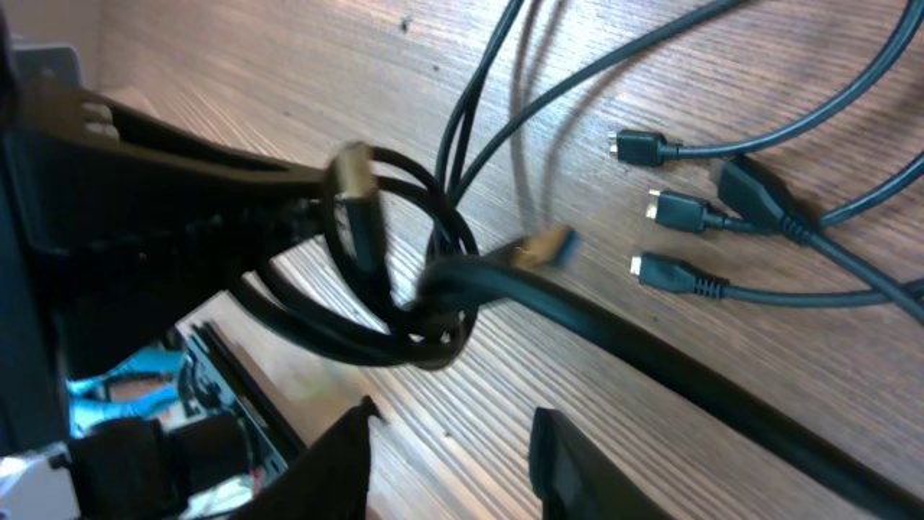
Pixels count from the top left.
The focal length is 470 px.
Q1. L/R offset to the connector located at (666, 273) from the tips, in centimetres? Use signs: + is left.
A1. -9.5

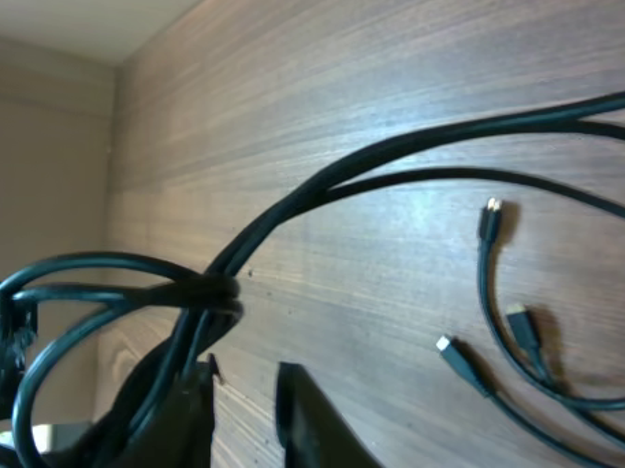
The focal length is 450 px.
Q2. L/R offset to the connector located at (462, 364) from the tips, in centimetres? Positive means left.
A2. -14.0

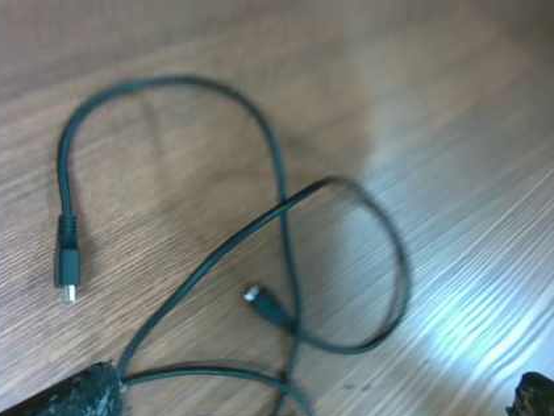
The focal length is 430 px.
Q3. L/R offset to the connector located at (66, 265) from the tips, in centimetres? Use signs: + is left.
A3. 14.5

